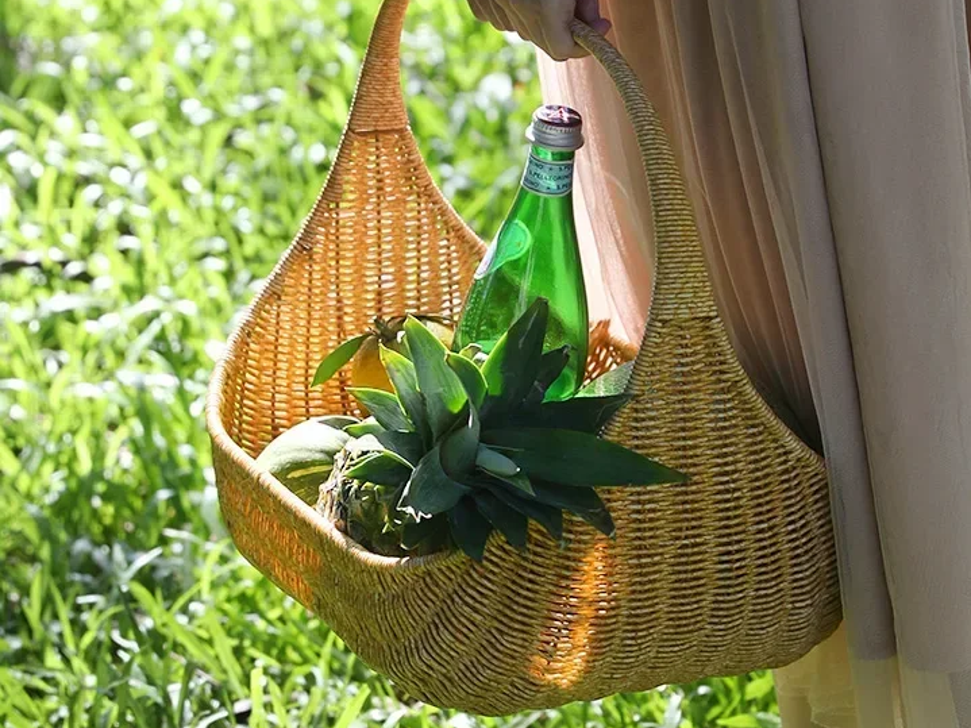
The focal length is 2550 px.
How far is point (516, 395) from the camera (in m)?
1.563
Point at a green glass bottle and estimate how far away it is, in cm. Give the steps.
Pixel: (538, 254)
Endpoints: (546, 397), (554, 106)
Span in pixels = √((554 − 546)² + (397 − 106)²) = 291 px
Real span ≈ 19.6 cm
Distance from the camera = focal length × real span ÷ span in pixels = 2550 × 19.6 ÷ 291 = 171.8 cm
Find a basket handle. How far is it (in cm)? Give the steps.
Pixel: (651, 138)
Endpoints: (376, 16), (711, 284)
Span in pixels = √((711 − 376)² + (284 − 16)²) = 429 px
Real span ≈ 25.2 cm
Distance from the camera = focal length × real span ÷ span in pixels = 2550 × 25.2 ÷ 429 = 149.8 cm
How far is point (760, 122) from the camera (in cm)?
156.2
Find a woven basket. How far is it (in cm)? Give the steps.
Pixel: (542, 599)
Endpoints: (304, 231), (752, 669)
Span in pixels = √((752 − 304)² + (669 − 231)²) = 627 px
Real span ≈ 37.9 cm
Distance from the camera = focal length × real span ÷ span in pixels = 2550 × 37.9 ÷ 627 = 154.1 cm
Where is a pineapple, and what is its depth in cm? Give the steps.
Pixel: (478, 447)
Endpoints: (322, 485), (678, 472)
Span in pixels = √((678 − 322)² + (485 − 472)²) = 356 px
Real span ≈ 21.7 cm
Distance from the camera = focal length × real span ÷ span in pixels = 2550 × 21.7 ÷ 356 = 155.4 cm
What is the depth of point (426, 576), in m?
1.533
